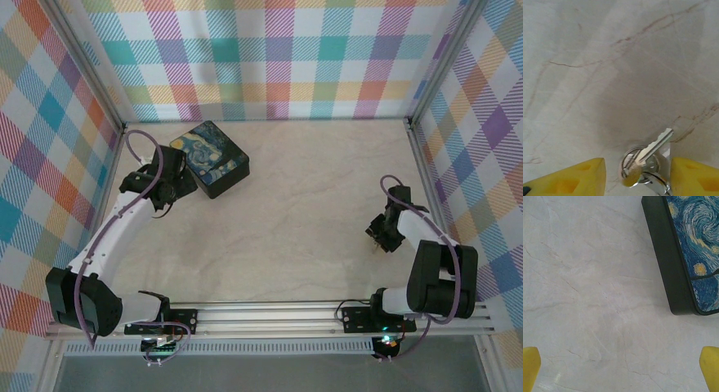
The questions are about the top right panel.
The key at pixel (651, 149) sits 1.3 centimeters from the gripper's fingertips.
